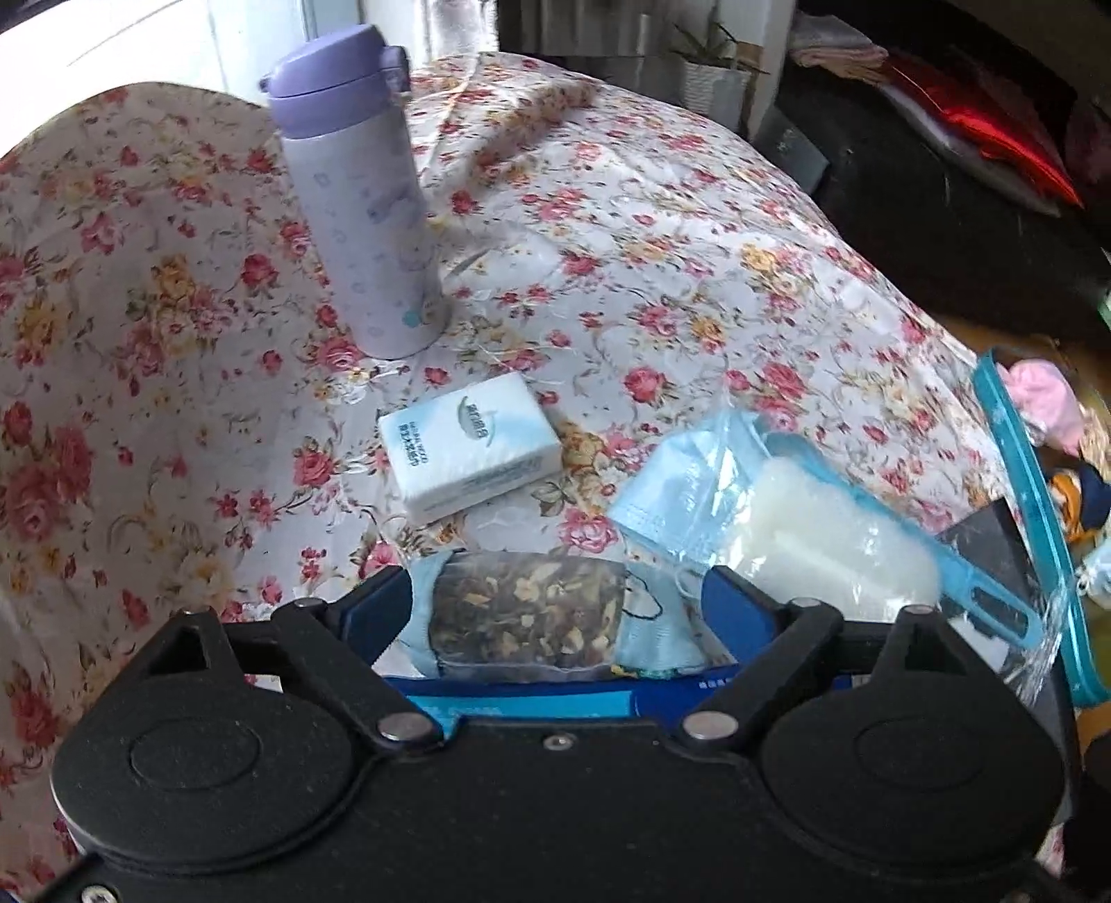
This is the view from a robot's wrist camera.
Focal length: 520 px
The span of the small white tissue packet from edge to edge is 70 mm.
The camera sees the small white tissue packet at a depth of 215 mm.
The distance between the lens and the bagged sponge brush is 157 mm.
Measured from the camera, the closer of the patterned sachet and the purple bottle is the patterned sachet.
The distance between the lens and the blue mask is 204 mm.
